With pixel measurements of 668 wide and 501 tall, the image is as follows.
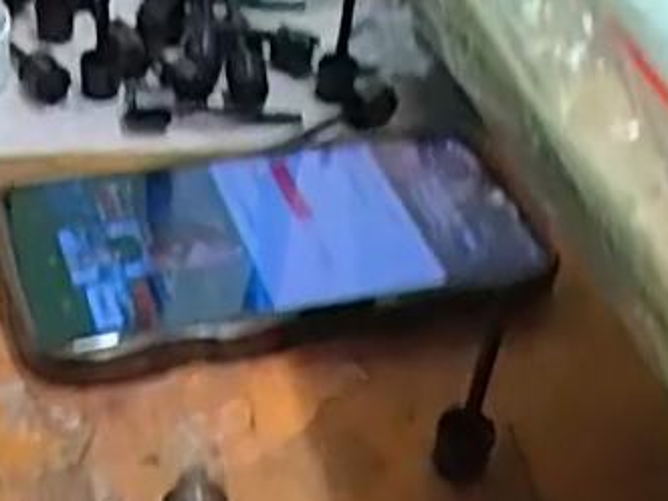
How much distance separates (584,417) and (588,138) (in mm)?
141

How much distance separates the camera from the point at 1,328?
0.37 m

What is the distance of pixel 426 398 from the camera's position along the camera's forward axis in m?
0.38

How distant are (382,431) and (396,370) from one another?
0.02 metres

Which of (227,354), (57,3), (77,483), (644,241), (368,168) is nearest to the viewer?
(644,241)

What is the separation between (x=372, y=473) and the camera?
34.6 cm

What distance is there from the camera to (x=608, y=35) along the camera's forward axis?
26.7 centimetres

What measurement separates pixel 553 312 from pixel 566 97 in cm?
15.5

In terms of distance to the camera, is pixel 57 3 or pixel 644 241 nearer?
pixel 644 241

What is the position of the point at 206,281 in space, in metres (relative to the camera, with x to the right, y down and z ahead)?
(-0.037, 0.009, 0.383)

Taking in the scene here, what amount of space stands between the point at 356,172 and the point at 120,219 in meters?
0.08

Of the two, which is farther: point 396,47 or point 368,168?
point 396,47

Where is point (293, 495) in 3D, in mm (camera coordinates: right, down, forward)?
(-11, 64, 343)

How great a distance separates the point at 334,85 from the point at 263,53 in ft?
0.09

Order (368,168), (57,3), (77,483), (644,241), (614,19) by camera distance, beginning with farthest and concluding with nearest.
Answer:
(57,3), (368,168), (77,483), (614,19), (644,241)

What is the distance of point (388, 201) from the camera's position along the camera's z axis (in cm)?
41.5

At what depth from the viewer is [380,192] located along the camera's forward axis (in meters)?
0.42

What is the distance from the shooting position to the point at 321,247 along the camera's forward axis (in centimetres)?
39.4

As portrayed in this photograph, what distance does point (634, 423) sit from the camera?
0.37 metres

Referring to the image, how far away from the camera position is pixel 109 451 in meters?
0.35

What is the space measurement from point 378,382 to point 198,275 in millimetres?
61

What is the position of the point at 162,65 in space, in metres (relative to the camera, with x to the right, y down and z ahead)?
(-0.061, -0.065, 0.464)

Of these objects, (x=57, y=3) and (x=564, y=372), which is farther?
(x=57, y=3)
